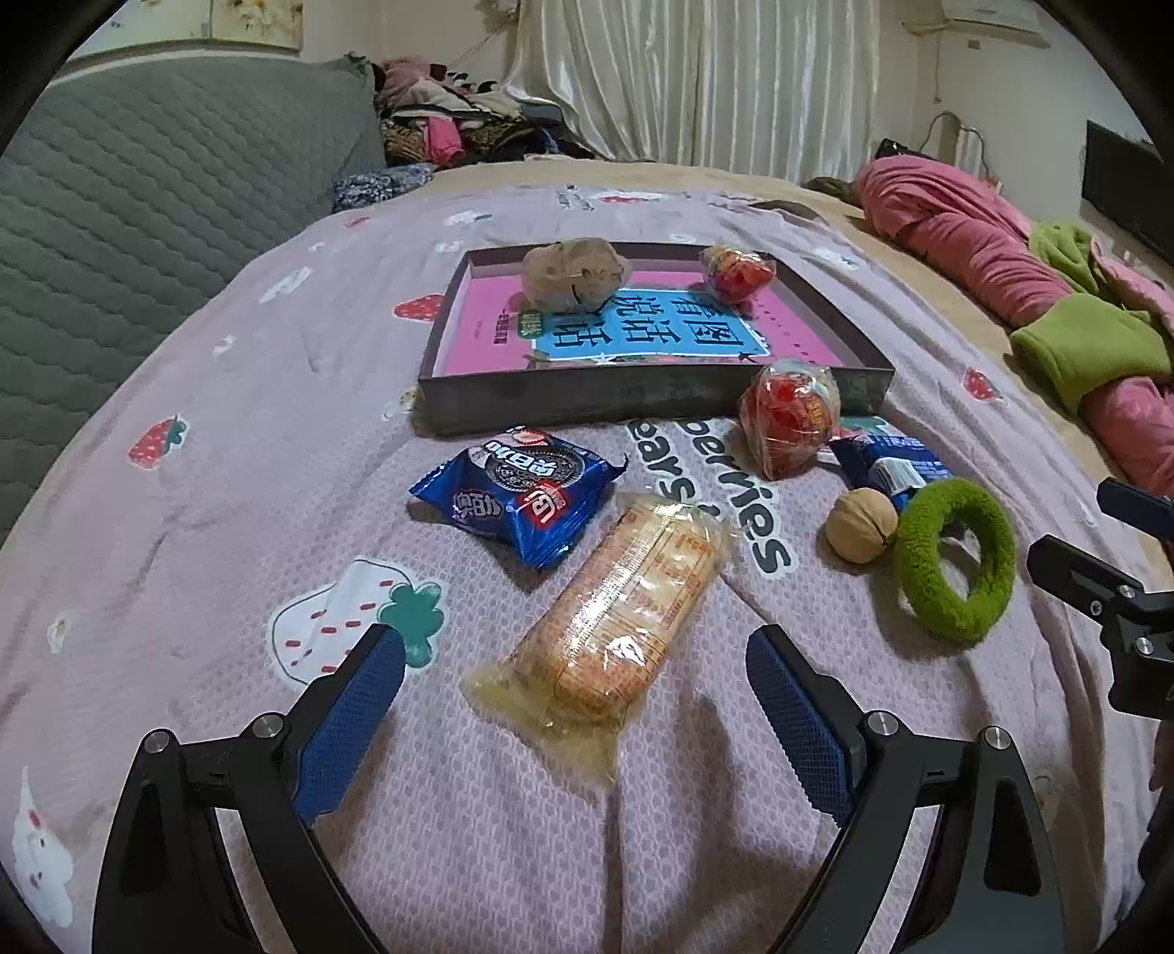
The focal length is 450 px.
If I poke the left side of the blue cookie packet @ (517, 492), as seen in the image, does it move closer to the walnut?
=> yes
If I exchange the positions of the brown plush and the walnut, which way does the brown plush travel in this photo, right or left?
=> right
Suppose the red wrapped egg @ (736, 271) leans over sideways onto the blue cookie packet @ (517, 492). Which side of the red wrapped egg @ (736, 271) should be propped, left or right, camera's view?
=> left
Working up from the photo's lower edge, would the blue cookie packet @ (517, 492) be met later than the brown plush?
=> no
